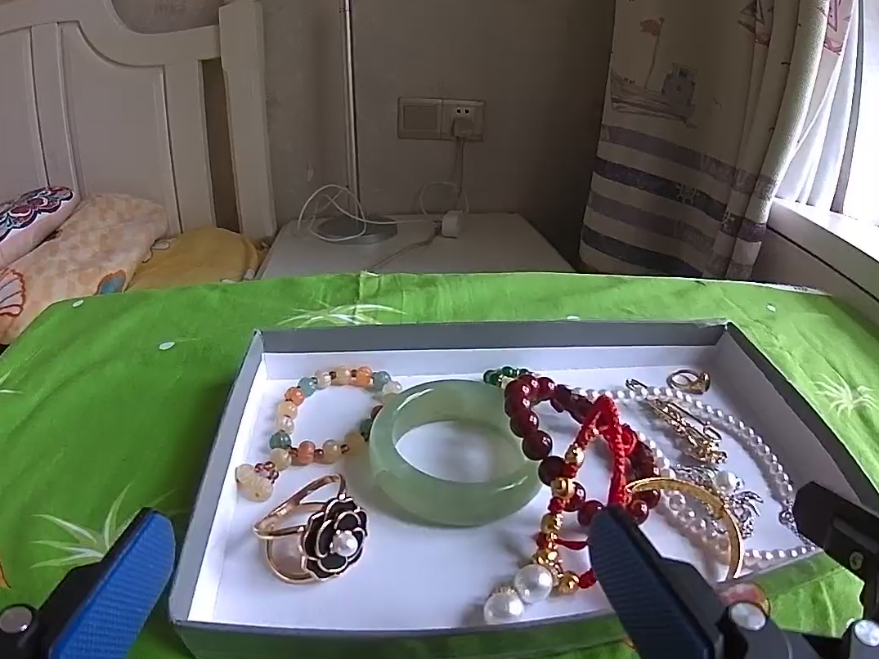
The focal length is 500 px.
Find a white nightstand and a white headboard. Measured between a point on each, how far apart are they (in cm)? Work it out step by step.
White nightstand: pixel (495, 240), depth: about 88.2 cm
White headboard: pixel (26, 86), depth: about 76.2 cm
Difference in the image plane: about 105.4 cm
Depth difference = 88.2 - 76.2 = 12.0 cm
Total distance = sqrt(difference in the image plane^2 + depth difference^2) = sqrt(105.4^2 + 12.0^2) = 106.1 cm
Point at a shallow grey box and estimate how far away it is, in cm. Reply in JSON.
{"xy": [230, 643], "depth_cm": 12.8}
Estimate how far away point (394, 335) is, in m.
0.269
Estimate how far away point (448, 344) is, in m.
0.271
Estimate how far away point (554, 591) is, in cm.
16.1
